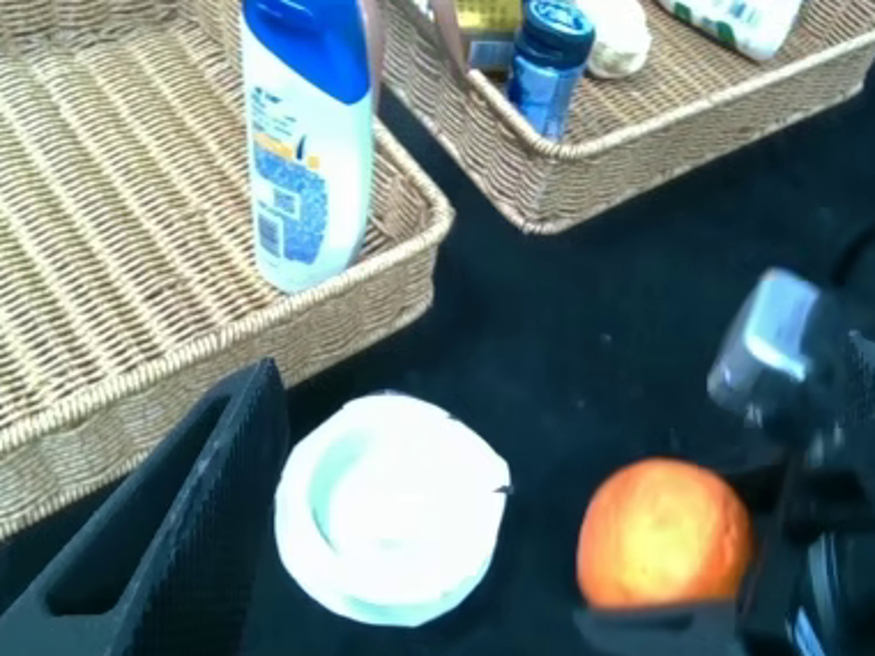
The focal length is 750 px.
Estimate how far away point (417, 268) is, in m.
0.39
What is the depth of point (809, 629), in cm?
22.8
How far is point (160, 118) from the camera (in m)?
0.45
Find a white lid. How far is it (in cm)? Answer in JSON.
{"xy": [390, 502], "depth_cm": 34.4}
